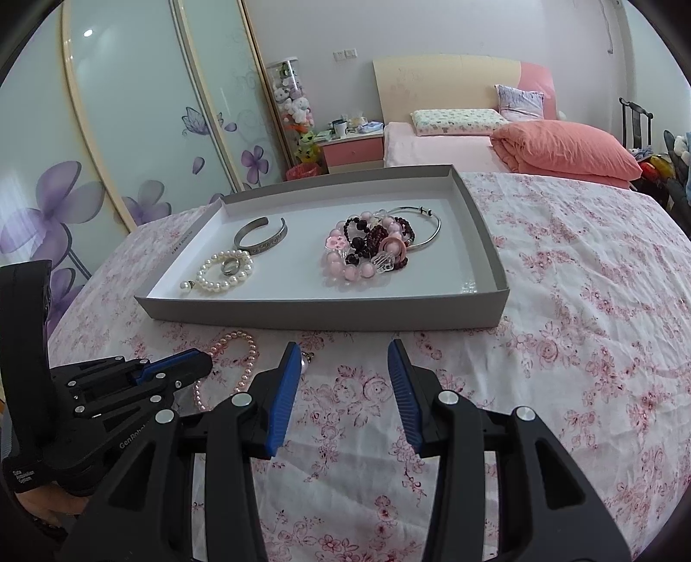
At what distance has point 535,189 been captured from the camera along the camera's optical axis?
27.1 centimetres

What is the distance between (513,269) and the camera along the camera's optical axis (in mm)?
185

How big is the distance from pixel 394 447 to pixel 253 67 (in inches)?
92.84

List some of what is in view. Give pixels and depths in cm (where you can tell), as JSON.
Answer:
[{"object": "tray", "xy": [328, 309], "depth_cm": 16.1}, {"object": "orange quilt", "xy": [562, 147]}, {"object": "nightstand", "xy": [352, 149], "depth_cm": 173.9}, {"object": "necklace", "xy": [242, 346]}, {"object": "floral cloth", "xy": [583, 324]}]

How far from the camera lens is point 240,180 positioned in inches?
59.20

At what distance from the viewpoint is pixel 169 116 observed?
91.5cm

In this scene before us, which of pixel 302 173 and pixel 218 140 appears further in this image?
pixel 302 173

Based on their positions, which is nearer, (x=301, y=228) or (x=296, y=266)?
(x=296, y=266)

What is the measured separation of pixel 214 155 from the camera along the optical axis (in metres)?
1.29

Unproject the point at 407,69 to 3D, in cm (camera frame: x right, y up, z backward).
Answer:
(45.6, 155.1, -146.9)

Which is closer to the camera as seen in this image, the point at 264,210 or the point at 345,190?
the point at 345,190

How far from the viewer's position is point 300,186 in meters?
0.33

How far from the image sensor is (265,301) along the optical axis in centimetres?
16.6

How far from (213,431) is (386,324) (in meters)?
0.12

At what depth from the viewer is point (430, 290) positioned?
18.9 cm

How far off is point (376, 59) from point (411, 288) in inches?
81.98

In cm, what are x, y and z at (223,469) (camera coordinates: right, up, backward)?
(-3.0, -4.6, -4.8)

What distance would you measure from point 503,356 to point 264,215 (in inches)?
12.28
